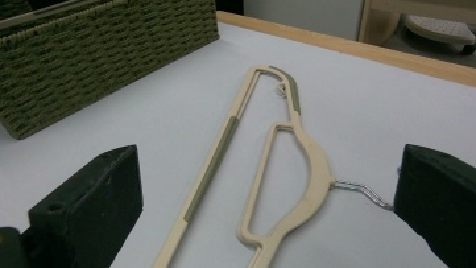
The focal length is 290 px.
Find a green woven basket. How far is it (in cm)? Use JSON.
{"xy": [40, 73], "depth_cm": 35.9}
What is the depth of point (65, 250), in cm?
6.1
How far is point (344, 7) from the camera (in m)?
1.445
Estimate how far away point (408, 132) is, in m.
0.320
